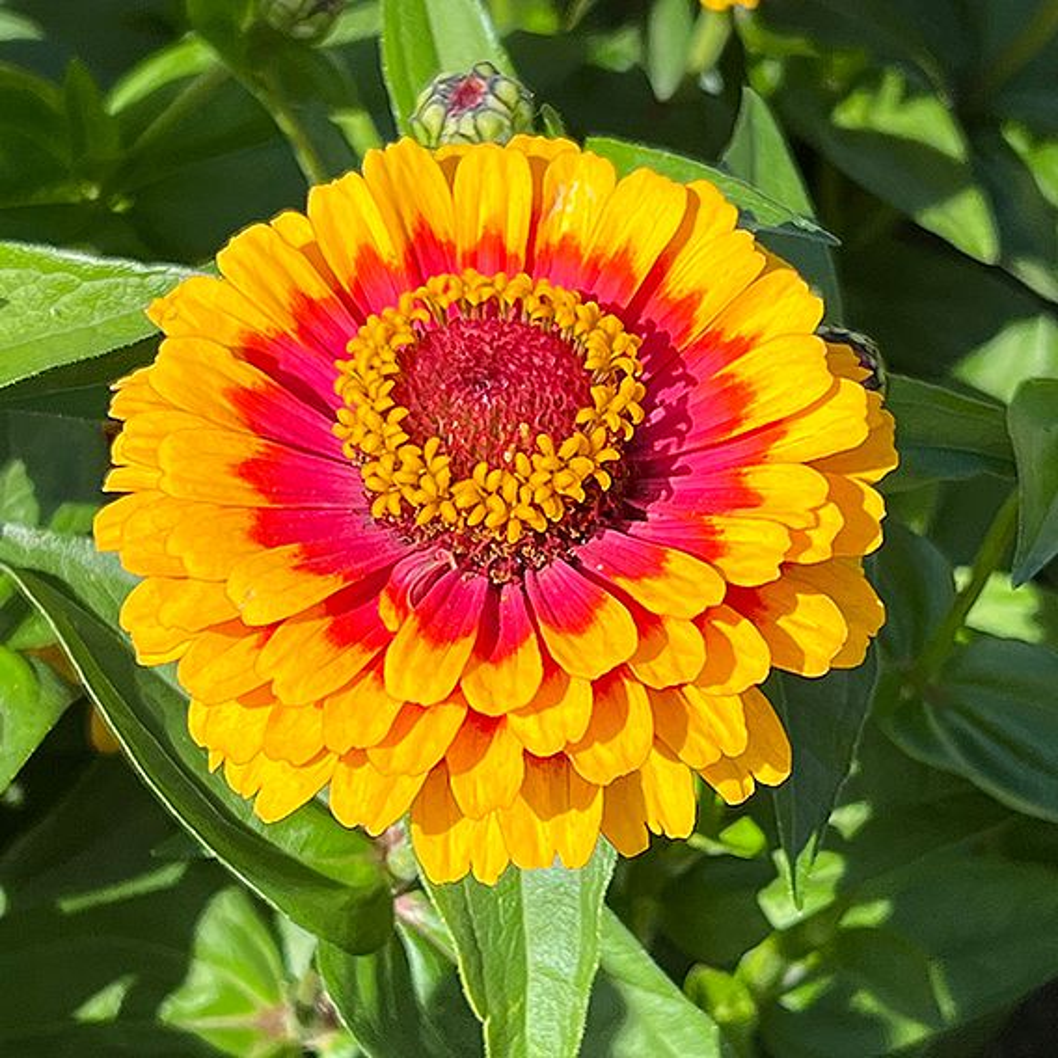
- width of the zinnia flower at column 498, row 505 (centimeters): 6
